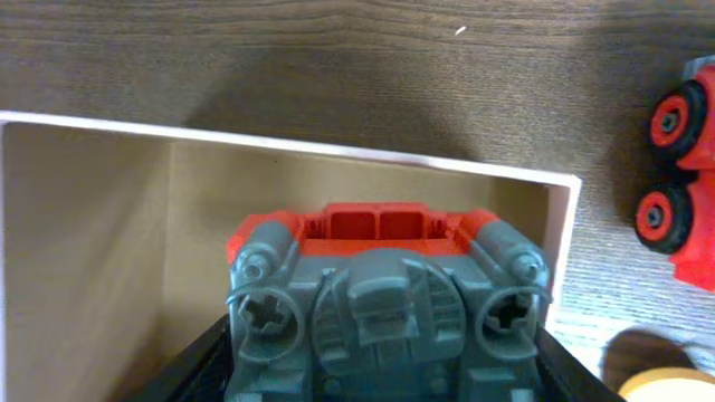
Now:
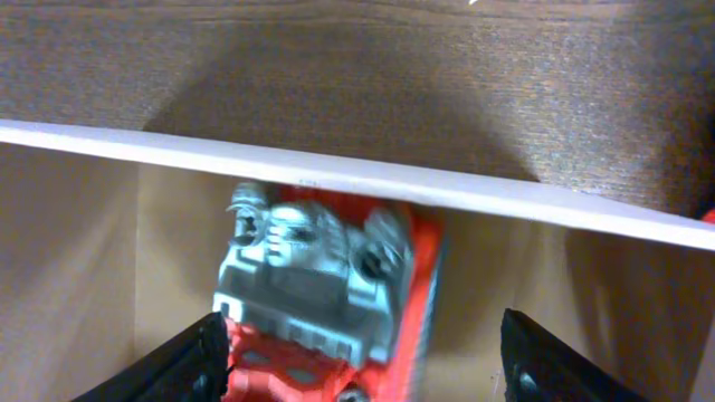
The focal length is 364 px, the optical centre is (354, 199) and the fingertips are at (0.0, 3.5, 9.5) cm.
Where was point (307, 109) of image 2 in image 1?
[325, 115]
